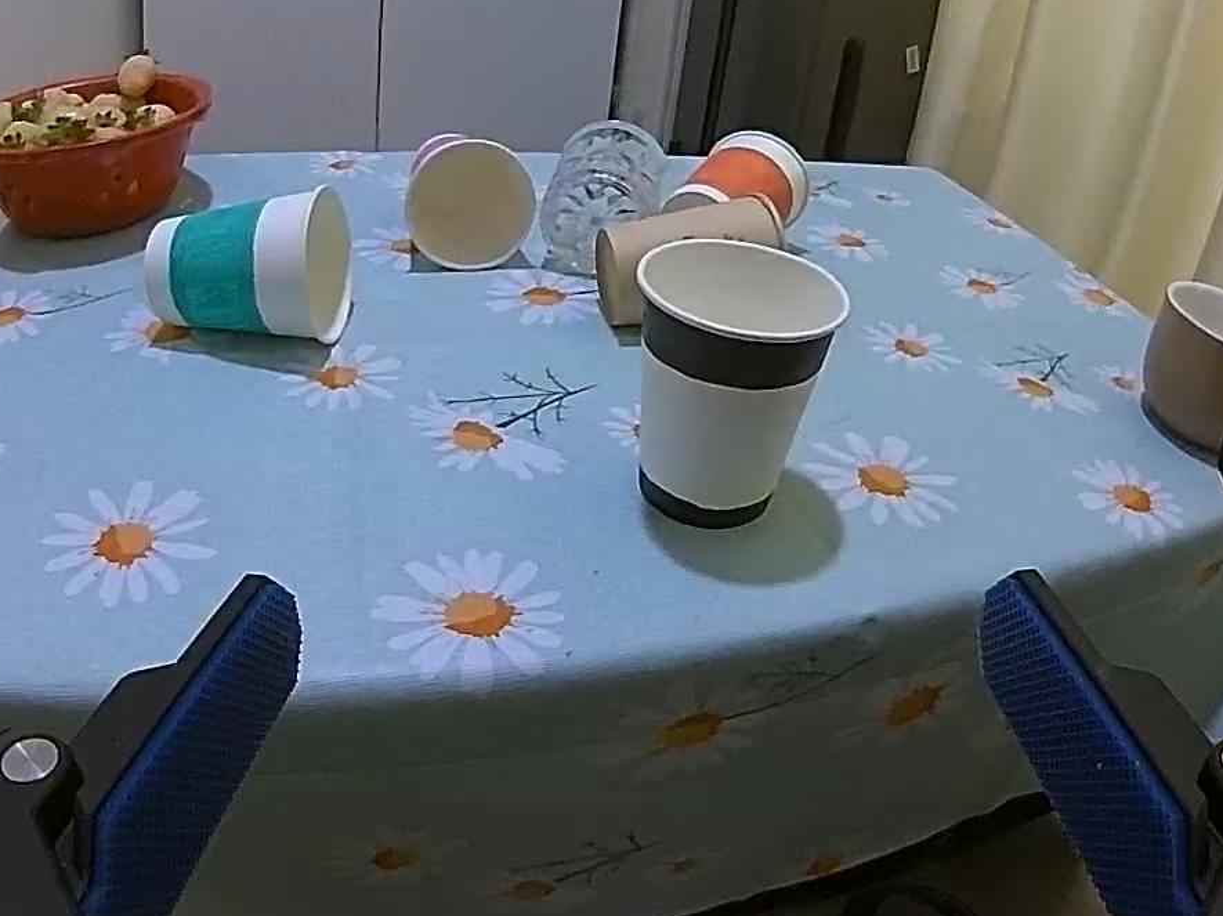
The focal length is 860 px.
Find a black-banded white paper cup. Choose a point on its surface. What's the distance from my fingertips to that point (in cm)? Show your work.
Where the fingertips would meet: at (643, 568), depth ≈ 13.1 cm
Black-banded white paper cup: at (706, 427), depth ≈ 29.4 cm
Ahead = object depth − fingertip depth = 29.4 − 13.1 = 16.3 cm
Right of the fingertips ≈ 2.2 cm
Down from the fingertips ≈ -0.6 cm
Straight-line distance = √(ahead² + right² + down²) = √(16.3² + 2.2² + (-0.6)²) = 16.5 cm
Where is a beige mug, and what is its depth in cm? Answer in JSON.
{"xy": [1220, 365], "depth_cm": 37.8}
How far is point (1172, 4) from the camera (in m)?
0.965
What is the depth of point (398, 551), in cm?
28.6
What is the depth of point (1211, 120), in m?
0.922
